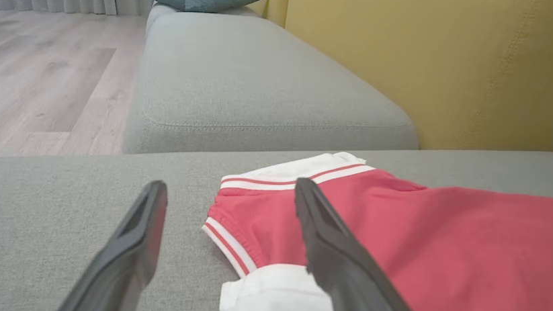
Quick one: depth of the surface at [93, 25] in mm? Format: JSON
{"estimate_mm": 2609}

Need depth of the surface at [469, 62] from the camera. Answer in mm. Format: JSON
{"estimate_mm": 633}

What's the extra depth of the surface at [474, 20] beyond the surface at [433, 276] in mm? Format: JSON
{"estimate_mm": 368}

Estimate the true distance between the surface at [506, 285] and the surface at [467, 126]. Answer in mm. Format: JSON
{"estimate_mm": 467}

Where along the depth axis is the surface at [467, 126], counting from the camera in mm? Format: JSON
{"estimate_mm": 657}

